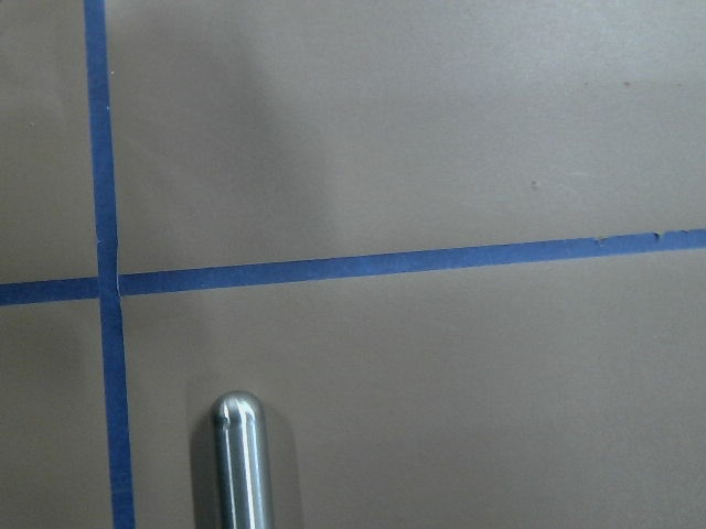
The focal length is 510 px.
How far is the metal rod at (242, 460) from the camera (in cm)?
22.9
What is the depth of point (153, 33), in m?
0.246
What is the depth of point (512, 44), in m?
0.256
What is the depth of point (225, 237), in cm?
24.2
